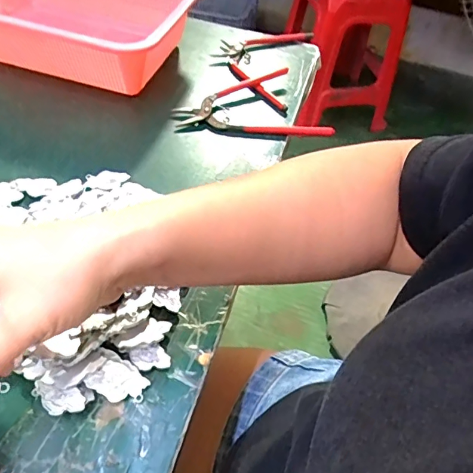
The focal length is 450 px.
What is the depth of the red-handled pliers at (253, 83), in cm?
49.4
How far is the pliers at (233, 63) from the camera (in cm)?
55.2
